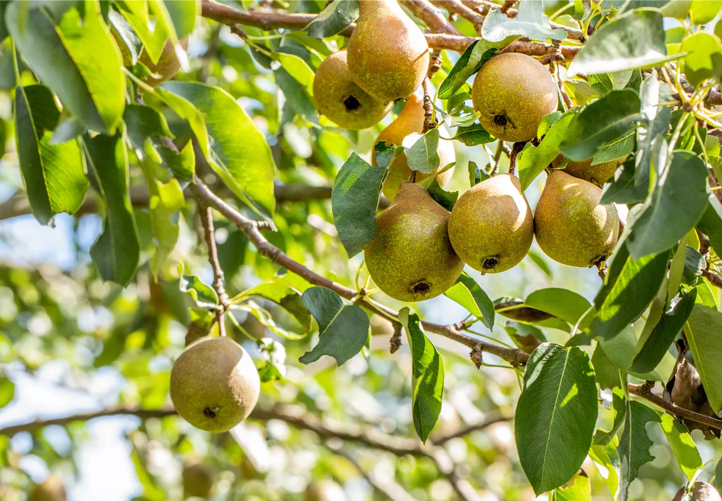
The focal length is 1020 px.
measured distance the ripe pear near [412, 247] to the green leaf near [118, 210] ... 7 inches
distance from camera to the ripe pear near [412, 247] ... 23 inches
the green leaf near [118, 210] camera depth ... 23 inches
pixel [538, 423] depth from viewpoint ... 24 inches
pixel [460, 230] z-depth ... 23 inches
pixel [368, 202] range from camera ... 23 inches
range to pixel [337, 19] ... 26 inches
